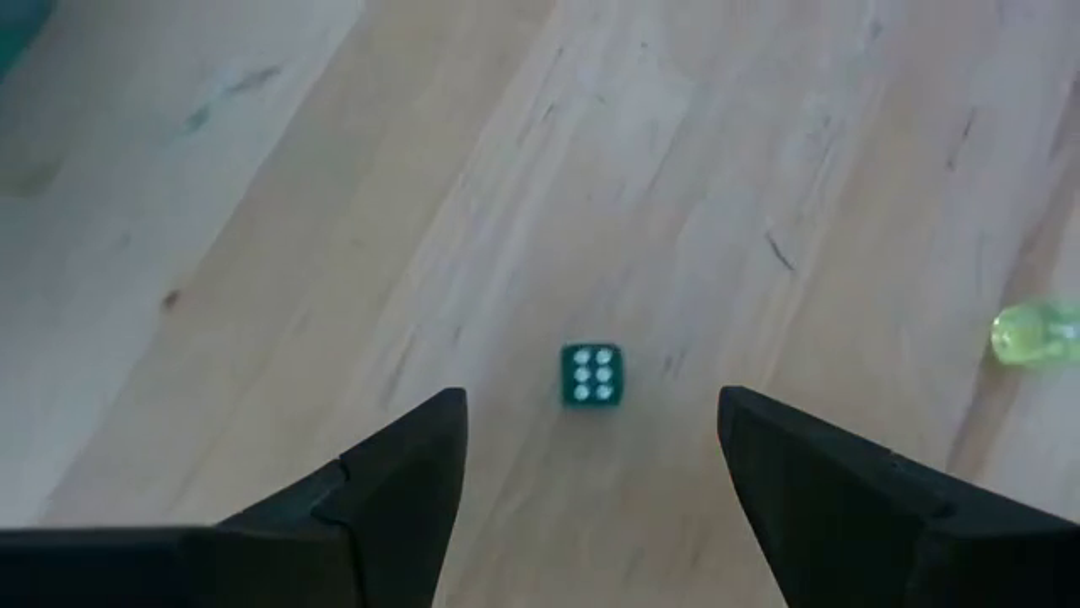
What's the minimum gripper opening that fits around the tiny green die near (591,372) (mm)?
about 14 mm
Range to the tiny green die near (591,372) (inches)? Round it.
about 5 in
